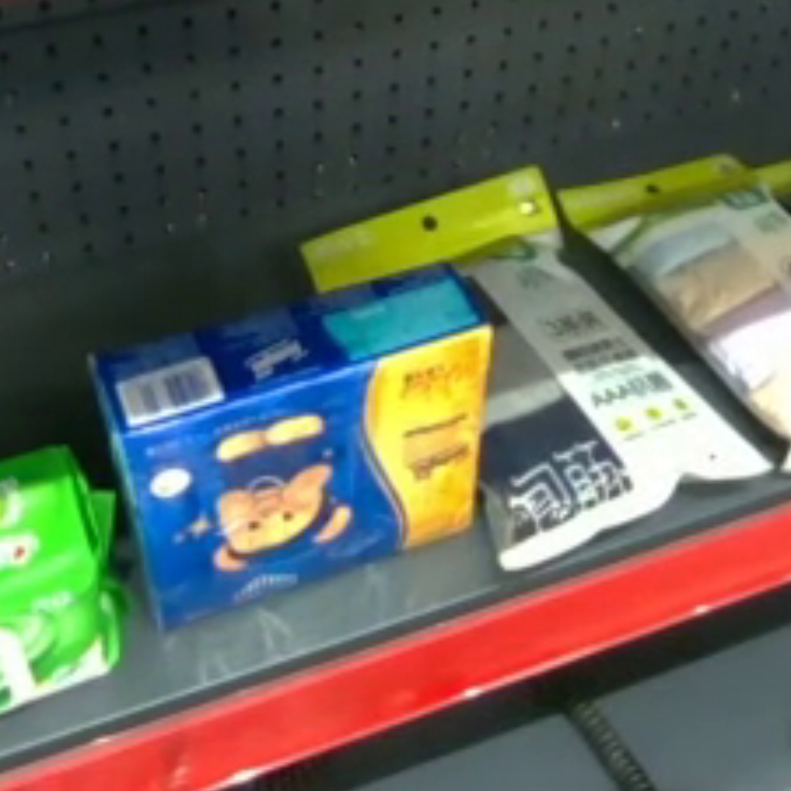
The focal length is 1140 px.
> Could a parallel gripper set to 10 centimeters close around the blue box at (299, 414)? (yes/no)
no
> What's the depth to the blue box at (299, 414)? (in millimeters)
Roughly 464 millimeters.
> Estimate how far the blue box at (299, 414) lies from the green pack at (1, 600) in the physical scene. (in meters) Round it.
I get 0.14 meters.
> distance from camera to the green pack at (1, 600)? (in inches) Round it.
Around 17 inches.
